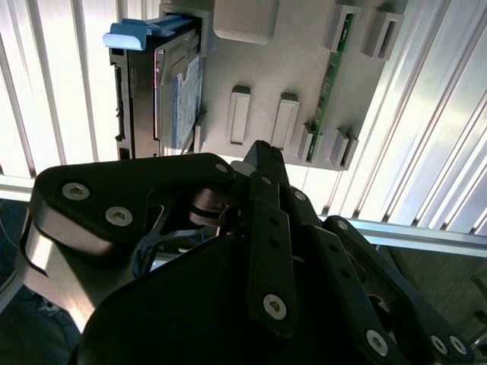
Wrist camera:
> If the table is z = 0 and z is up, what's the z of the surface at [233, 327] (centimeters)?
26.1 cm
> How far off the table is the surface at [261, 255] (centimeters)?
24.3 cm
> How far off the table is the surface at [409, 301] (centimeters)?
23.9 cm
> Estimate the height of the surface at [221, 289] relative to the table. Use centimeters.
25.1 cm
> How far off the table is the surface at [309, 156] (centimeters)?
2.4 cm
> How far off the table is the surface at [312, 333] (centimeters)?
25.8 cm
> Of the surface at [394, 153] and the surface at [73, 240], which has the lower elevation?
the surface at [394, 153]
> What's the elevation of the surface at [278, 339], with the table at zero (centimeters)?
26.4 cm
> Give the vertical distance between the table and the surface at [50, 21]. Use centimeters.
0.0 cm
